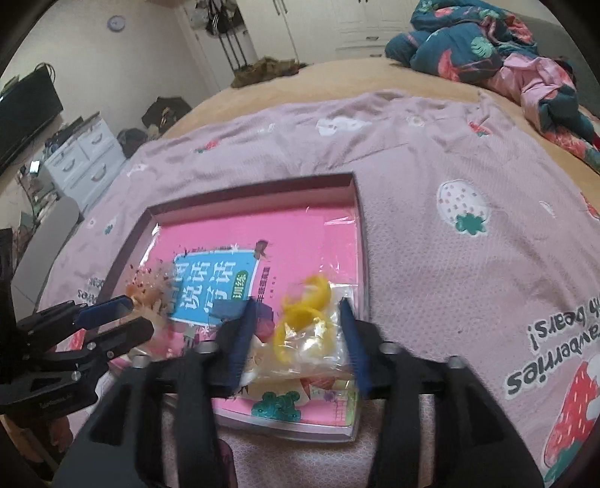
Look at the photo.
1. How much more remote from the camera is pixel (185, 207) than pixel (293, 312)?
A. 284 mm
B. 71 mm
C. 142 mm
C. 142 mm
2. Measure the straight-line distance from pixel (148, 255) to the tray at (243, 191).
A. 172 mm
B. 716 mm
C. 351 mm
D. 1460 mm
A. 172 mm
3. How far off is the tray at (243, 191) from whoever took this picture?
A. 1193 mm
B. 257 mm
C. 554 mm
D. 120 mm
B. 257 mm
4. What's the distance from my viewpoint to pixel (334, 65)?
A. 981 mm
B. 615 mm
A. 981 mm
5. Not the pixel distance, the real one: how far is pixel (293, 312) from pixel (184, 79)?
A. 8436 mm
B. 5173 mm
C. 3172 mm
C. 3172 mm
